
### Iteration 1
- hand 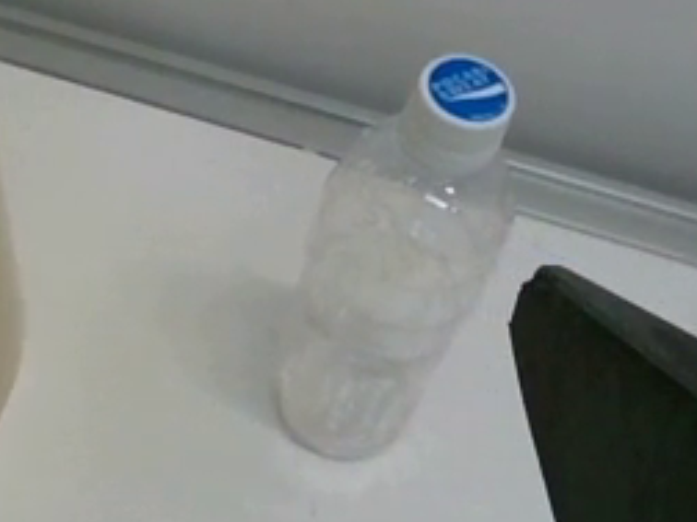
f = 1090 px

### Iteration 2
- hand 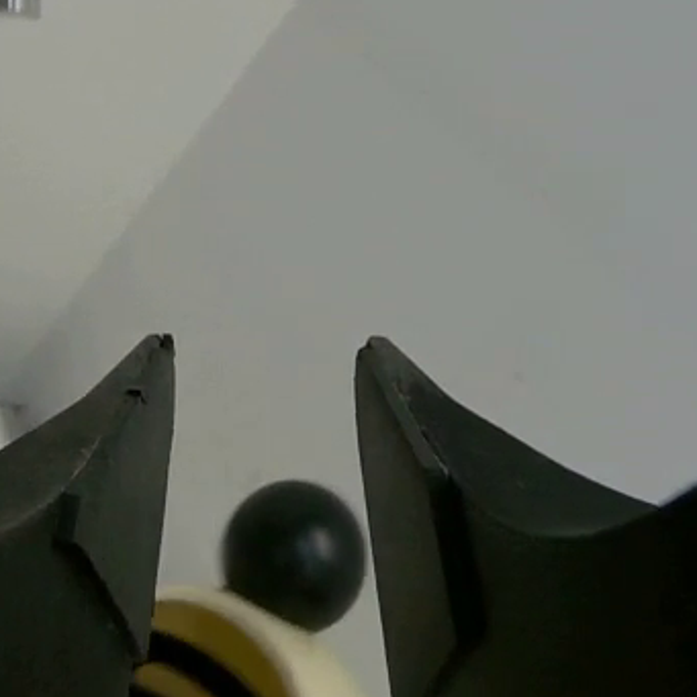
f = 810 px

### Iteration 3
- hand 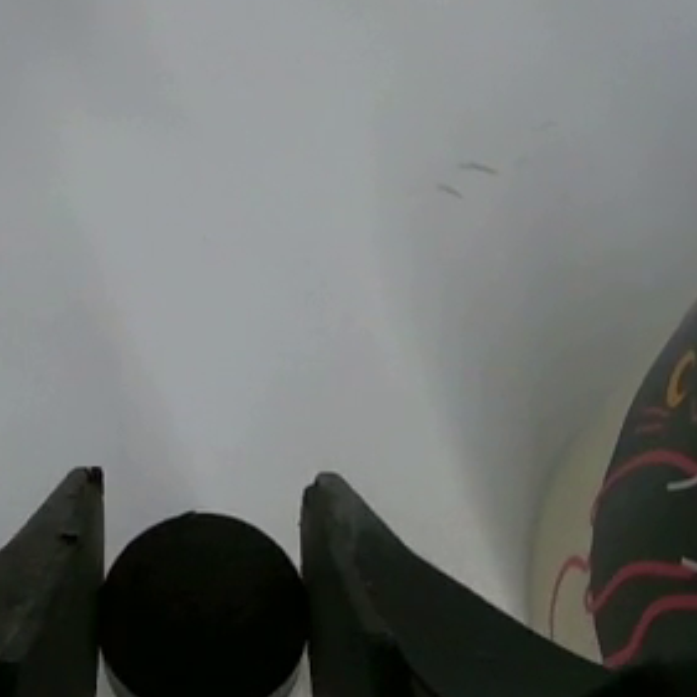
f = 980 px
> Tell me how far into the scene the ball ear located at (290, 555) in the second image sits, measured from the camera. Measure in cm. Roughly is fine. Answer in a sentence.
The camera depth at the ball ear located at (290, 555) in the second image is 37 cm.
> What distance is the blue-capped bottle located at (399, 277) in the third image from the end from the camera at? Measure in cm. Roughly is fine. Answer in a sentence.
The picture puts the blue-capped bottle located at (399, 277) in the third image from the end at a depth of 36 cm.
